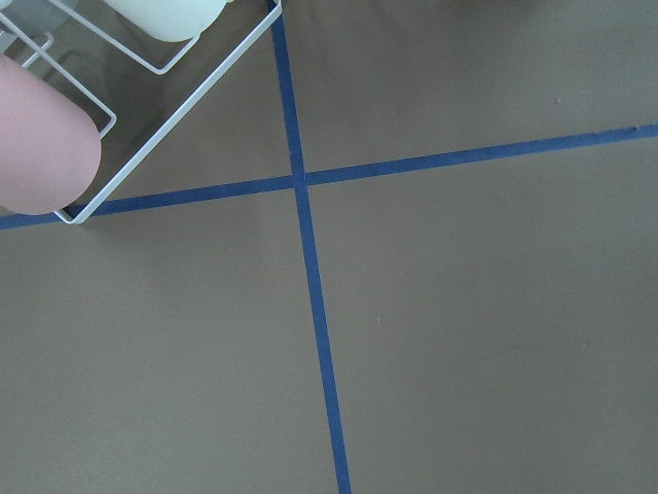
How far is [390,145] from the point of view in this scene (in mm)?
366

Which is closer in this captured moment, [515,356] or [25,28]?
[25,28]

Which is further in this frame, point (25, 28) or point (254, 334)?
point (254, 334)

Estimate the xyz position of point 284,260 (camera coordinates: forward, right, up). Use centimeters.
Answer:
(36.8, -3.5, -0.8)

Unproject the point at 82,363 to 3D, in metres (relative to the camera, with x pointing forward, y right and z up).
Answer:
(0.366, -0.189, -0.087)

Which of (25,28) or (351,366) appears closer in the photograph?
(25,28)

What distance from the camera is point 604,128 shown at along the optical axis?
37.0 centimetres

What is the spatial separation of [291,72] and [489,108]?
15.4 cm

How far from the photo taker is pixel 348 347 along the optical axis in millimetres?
372

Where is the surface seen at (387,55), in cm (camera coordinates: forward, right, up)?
(36.2, 4.4, 14.7)

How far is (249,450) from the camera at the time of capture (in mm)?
374

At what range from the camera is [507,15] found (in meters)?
0.364

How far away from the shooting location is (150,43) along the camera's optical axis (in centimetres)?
35.5

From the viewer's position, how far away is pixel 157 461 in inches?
14.64

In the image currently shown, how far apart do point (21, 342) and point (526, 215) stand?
401 mm

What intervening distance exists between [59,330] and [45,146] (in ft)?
0.549

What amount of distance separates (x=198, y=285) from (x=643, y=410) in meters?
0.366

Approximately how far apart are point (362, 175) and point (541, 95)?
5.94 inches

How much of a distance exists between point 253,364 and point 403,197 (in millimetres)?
174

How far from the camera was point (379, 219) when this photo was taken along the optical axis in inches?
14.50

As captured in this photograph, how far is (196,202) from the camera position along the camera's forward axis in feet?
1.192
